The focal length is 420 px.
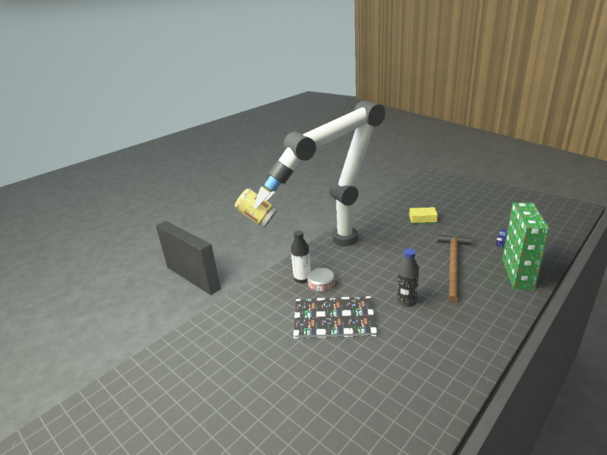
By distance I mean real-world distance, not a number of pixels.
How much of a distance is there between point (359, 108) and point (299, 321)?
701 mm

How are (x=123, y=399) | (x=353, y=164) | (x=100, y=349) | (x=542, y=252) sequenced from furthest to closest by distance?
(x=100, y=349) > (x=353, y=164) > (x=542, y=252) > (x=123, y=399)

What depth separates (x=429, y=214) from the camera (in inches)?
62.55

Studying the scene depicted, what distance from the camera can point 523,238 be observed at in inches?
45.86

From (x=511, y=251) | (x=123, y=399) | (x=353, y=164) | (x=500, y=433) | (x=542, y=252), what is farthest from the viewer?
(x=353, y=164)

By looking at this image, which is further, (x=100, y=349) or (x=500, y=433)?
(x=100, y=349)

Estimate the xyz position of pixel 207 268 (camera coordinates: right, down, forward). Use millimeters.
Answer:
(-556, 239, 2450)

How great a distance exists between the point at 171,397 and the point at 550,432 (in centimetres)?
146.7

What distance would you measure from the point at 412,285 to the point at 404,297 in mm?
47

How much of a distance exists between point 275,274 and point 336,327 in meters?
0.331

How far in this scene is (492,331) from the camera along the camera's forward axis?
1102 millimetres

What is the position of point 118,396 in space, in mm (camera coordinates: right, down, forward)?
(-441, 403, 1010)

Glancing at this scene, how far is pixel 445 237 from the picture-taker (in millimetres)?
1470

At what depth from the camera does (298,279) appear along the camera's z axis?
1.338 meters

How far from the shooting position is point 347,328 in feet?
3.720

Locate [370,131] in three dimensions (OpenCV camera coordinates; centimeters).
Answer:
(21.8, -31.2, 137.6)

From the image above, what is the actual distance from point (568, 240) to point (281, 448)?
1.181 metres

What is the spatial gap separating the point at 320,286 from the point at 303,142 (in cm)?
43.1

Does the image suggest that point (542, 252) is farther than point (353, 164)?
No

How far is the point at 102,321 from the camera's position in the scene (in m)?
2.400

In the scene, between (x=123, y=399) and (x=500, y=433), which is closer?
(x=500, y=433)

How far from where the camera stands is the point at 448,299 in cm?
122.3

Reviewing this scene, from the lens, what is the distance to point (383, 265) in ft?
4.571
